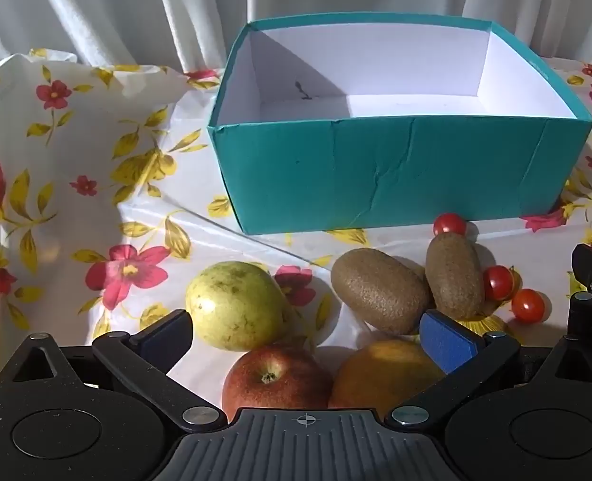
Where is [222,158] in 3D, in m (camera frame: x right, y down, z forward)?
(-0.049, -0.054, 0.229)

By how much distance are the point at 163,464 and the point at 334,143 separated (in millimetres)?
200

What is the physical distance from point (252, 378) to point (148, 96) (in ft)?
1.22

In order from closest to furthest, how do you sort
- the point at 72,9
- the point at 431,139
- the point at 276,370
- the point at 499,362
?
the point at 499,362 → the point at 276,370 → the point at 431,139 → the point at 72,9

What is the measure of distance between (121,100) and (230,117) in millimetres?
207

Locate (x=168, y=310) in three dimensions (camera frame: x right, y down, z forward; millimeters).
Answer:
(-98, 54, 259)

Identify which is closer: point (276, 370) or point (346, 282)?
point (276, 370)

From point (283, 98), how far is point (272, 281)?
27.6 cm

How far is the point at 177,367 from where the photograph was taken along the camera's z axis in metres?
0.23

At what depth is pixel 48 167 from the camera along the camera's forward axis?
30.8 cm

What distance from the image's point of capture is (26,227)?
0.925ft

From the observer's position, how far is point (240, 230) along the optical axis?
300 mm

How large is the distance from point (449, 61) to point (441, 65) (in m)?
0.01

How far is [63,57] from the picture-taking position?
15.47 inches

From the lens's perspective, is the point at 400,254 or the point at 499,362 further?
the point at 400,254

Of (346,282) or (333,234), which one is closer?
(346,282)

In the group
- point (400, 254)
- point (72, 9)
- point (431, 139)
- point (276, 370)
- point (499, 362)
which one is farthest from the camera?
point (72, 9)

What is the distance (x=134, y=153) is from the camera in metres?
0.37

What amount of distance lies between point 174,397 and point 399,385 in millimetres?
119

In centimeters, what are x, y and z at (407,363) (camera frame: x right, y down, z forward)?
(5.5, 6.1, 16.2)

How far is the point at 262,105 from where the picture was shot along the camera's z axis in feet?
1.34

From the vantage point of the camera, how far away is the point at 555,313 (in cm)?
21.9

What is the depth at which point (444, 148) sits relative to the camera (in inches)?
8.50
